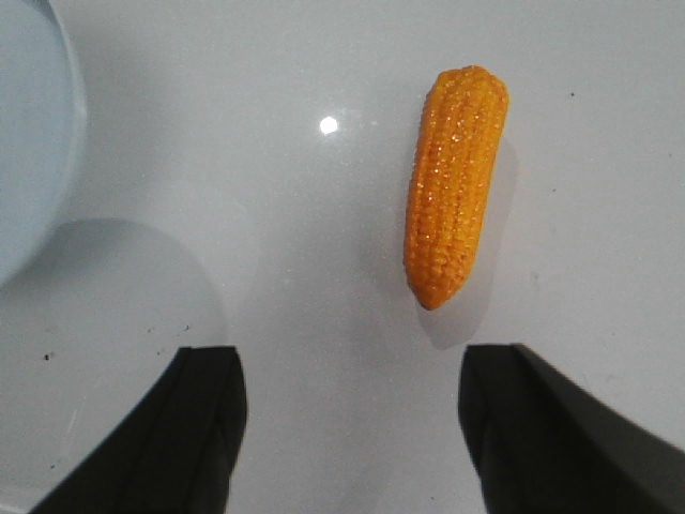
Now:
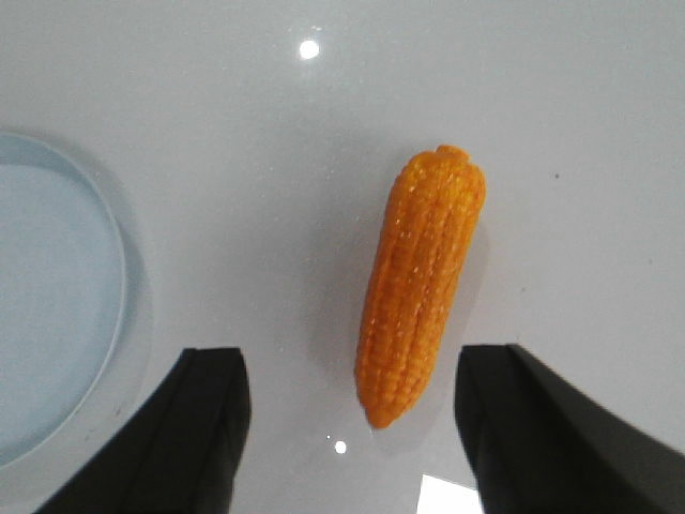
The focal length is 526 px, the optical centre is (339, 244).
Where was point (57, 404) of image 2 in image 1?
[130, 325]
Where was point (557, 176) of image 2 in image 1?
[572, 94]
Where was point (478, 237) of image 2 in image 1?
[506, 150]
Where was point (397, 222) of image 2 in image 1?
[432, 124]
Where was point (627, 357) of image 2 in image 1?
[660, 239]
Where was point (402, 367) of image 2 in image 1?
[449, 244]
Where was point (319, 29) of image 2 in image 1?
out of view
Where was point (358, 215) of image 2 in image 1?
[394, 144]
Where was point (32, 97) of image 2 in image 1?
[106, 78]
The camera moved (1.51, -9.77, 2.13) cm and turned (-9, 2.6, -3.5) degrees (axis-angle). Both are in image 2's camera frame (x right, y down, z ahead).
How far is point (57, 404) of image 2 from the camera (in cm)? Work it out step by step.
In image 1: (130, 325)
Lens distortion: small
Without the rotation = (130, 325) rotated by (9, -2.6, 3.5) degrees = (102, 229)
Disparity in y = 229 - 404 = -175 px
Pixels from centre = 229 - 244 = -15 px
Depth = (focal length * move down - pixels from centre * move ahead) / disparity = (526 * (-9.77) - (-15) * 2.13) / (-175) = (-5139.02 - (-31.95)) / (-175) = -5107.07 / (-175) = 29.2 cm
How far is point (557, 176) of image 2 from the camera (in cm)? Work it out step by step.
In image 1: (572, 94)
Lens distortion: small
Without the rotation = (572, 94) rotated by (9, -2.6, 3.5) degrees = (568, 19)
Disparity in y = 19 - 176 = -157 px
Pixels from centre = 19 - 244 = -225 px
Depth = (focal length * move down - pixels from centre * move ahead) / disparity = (526 * (-9.77) - (-225) * 2.13) / (-157) = (-5139.02 - (-479.25)) / (-157) = -4659.77 / (-157) = 29.7 cm
